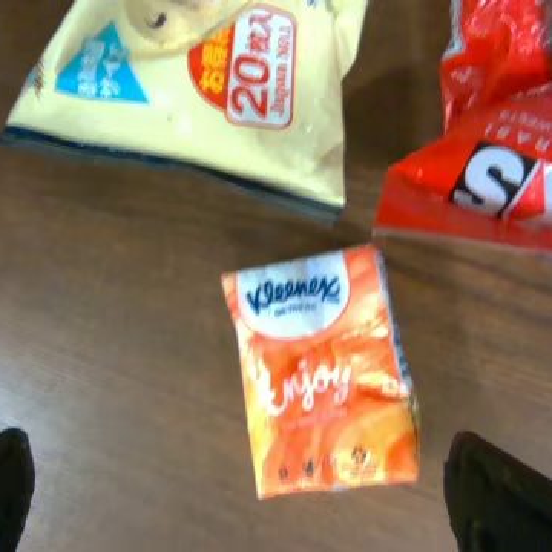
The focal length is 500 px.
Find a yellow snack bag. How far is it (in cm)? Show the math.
Pixel: (181, 83)
Endpoints: (30, 74), (341, 108)
Apparent size = sqrt((341 - 30)^2 + (108 - 74)^2) = 313 px
Actual size ≈ 10.6 cm
Depth = focal length * actual size / apparent size = 500 * 10.6 / 313 = 16.9 cm
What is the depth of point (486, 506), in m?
0.079
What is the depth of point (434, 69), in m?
0.181
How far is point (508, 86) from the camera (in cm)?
15.5
